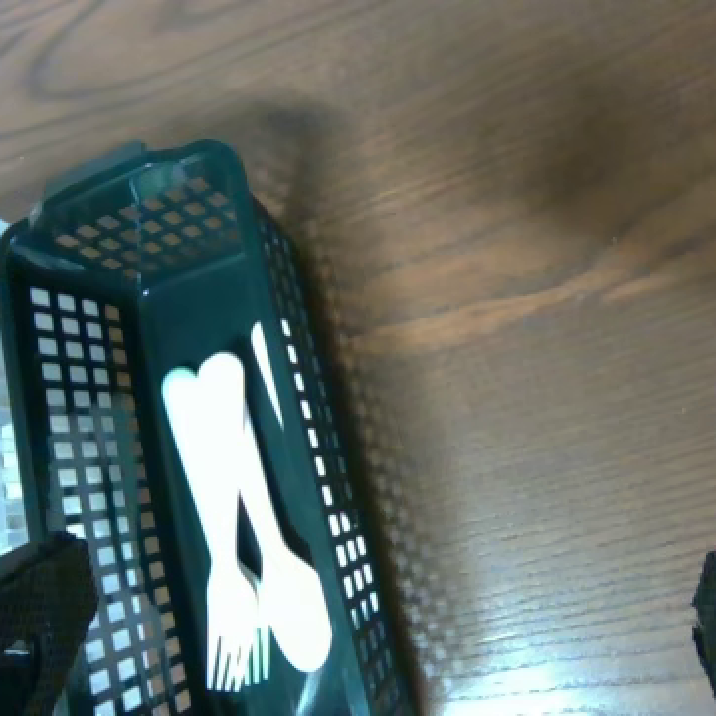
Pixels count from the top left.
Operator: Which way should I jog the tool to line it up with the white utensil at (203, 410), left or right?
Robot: Left, no doubt.
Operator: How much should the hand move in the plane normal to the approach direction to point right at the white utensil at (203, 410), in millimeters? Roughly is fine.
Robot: You'd move 95mm left and 89mm down.
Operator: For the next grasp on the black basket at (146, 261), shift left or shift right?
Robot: Going by the photo, left.
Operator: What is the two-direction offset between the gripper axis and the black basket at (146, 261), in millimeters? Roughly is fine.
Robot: Go 126mm left and 22mm down.
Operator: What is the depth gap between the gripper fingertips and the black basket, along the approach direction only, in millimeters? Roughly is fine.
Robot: 247mm or so.
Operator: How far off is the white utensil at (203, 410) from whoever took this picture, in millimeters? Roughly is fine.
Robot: Its depth is about 324mm.
